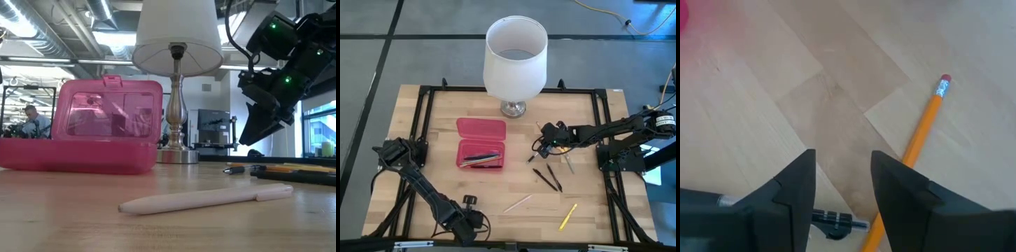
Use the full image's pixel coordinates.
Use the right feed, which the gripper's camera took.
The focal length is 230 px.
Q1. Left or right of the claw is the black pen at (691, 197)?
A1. Left.

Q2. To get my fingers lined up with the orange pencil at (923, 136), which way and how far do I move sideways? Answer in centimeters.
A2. Right by 5.7 centimeters.

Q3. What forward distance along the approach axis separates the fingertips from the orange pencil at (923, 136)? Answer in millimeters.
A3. Roughly 46 millimeters.

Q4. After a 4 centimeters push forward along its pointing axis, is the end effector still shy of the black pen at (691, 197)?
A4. No.

